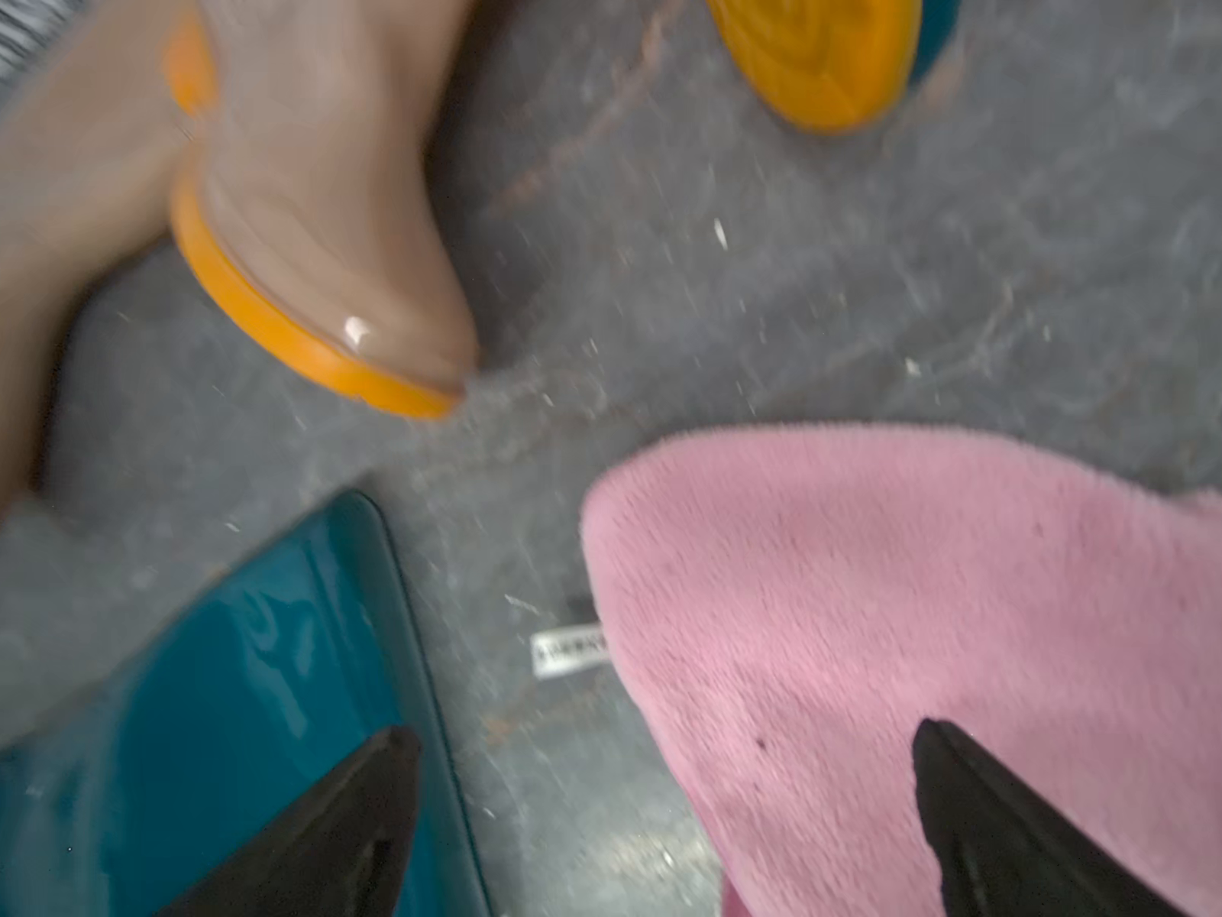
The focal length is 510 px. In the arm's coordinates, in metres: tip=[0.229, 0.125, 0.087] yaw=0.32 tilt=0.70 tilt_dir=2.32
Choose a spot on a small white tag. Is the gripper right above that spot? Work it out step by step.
Small white tag: at (569, 651)
Spot straight below the gripper: (759, 669)
Offset right in the image ≈ -0.073 m
Offset up in the image ≈ -0.001 m
Image right, in the arm's axes = (cos(yaw), sin(yaw)) = (cos(0.32), sin(0.32)) = (0.949, 0.315)
Image up, in the arm's axes = (-sin(yaw), cos(yaw)) = (-0.315, 0.949)
Move = offset right × image right + offset up × image up = -0.073 × (0.949, 0.315) + (-0.001) × (-0.315, 0.949) = (-0.069, -0.024) m
Goal = tip + move = (0.229, 0.125) + (-0.069, -0.024) = (0.160, 0.101) m
Length of the move = √((-0.069)² + (-0.024)²) = 0.073 m
Lined up (within 0.02 m)? 0.073 ≥ 0.02, so no
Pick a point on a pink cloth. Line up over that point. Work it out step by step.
Pink cloth: at (848, 581)
Spot straight below the gripper: (759, 669)
Offset right in the image ≈ 0.028 m
Offset up in the image ≈ 0.027 m
Image right, in the arm's axes = (cos(yaw), sin(yaw)) = (cos(0.32), sin(0.32)) = (0.949, 0.315)
Image up, in the arm's axes = (-sin(yaw), cos(yaw)) = (-0.315, 0.949)
Move = offset right × image right + offset up × image up = 0.028 × (0.949, 0.315) + 0.027 × (-0.315, 0.949) = (0.018, 0.034) m
Goal = tip + move = (0.229, 0.125) + (0.018, 0.034) = (0.247, 0.159) m
Length of the move = √(0.018² + 0.034²) = 0.038 m
Lined up already (within 0.02 m)? 0.038 ≥ 0.02, so no
